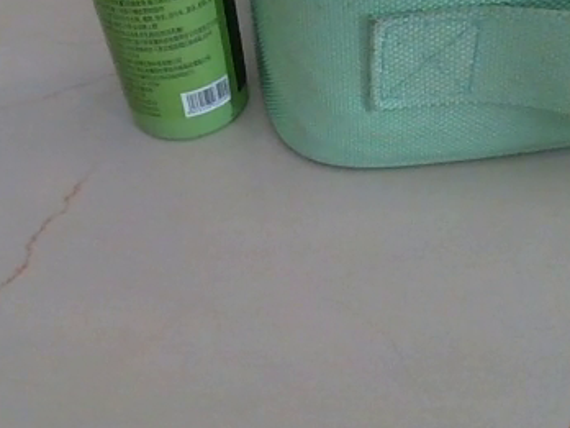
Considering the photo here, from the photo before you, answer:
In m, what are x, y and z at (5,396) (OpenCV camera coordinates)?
(-0.082, 0.053, 0.181)

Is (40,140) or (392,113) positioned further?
(40,140)

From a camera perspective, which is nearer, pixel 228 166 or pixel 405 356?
pixel 405 356

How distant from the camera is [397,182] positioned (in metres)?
0.223

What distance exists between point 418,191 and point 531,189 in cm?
3.5

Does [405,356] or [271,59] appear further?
[271,59]

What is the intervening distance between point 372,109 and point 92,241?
0.340 ft

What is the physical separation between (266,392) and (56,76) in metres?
0.188

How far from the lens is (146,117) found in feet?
0.801

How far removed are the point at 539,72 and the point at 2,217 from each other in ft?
0.610

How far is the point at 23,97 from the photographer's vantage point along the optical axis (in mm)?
280

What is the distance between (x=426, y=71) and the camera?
193 mm

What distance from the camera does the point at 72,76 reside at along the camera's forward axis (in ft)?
0.940

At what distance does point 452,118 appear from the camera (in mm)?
206

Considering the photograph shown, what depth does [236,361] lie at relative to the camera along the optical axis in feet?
0.601

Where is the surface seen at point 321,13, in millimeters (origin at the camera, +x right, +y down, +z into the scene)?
(10, -56, 183)

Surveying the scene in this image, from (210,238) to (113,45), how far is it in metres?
0.078

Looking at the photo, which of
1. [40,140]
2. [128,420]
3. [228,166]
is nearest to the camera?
[128,420]

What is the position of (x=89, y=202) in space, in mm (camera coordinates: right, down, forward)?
(-72, -4, 231)

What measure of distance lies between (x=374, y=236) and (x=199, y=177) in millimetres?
68

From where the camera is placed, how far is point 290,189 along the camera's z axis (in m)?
0.226

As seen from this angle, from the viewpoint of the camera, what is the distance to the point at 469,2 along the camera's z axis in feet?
0.581

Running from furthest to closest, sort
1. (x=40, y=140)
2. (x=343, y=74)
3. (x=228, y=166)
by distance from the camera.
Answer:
(x=40, y=140), (x=228, y=166), (x=343, y=74)
